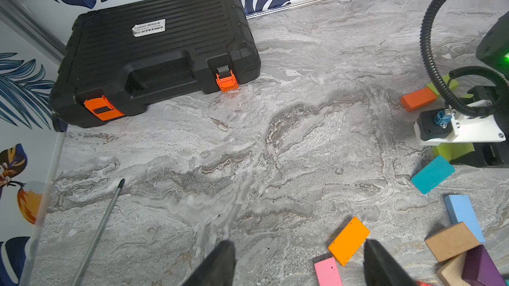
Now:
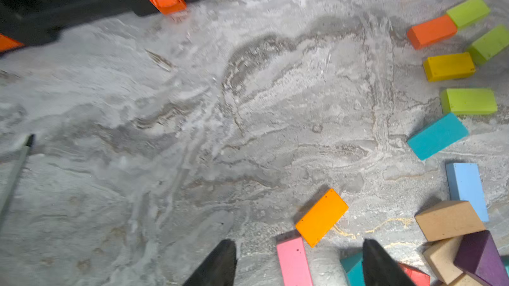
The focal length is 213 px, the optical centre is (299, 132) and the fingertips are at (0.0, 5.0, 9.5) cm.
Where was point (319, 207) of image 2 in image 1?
[346, 232]
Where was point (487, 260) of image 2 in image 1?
[486, 270]
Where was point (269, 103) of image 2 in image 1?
[301, 153]
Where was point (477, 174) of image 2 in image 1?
[470, 204]
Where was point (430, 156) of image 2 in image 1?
[429, 190]
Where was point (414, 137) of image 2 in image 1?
[415, 176]
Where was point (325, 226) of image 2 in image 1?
[352, 248]
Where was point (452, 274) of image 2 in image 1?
out of view
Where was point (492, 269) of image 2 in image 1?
[492, 278]
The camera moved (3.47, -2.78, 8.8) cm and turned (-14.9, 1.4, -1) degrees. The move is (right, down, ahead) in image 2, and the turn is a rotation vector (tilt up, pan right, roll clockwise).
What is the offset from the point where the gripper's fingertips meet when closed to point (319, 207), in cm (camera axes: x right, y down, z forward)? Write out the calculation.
Match in image 1: (346, 232)
Lens distortion: small, but non-square pixels can throw off triangulation
Estimated depth: about 23.8 cm
Right of the camera: about 2.3 cm
Down from the camera: about 7.9 cm
From the fingertips = (right, down, depth) - fingertips = (2.3, 7.9, 23.8) - (0.0, 5.0, 9.5) = (2.3, 2.9, 14.3) cm
Would the fingertips close on that exact spot? no
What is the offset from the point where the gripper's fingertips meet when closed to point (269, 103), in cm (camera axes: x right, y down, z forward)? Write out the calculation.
Match in image 1: (301, 153)
Lens distortion: small
Corrected for the turn = (301, 153) rotated by (14.9, -1.4, 1) degrees = (296, 97)
Parallax in x = 296 - 269 = 27 px
Pixels from centre = 296 - 299 = -3 px
Depth = (focal length * move right - pixels from centre * move ahead) / parallax = (213 * 3.47 - (-3) * 8.8) / 27 = (739.11 - (-26.4)) / 27 = 765.51 / 27 = 28.4 cm
Right of the camera: about -4.0 cm
Down from the camera: about -3.5 cm
From the fingertips = (right, down, depth) - fingertips = (-4.0, -3.5, 28.4) - (0.0, 5.0, 9.5) = (-4.0, -8.5, 18.9) cm
Would the fingertips close on that exact spot? no
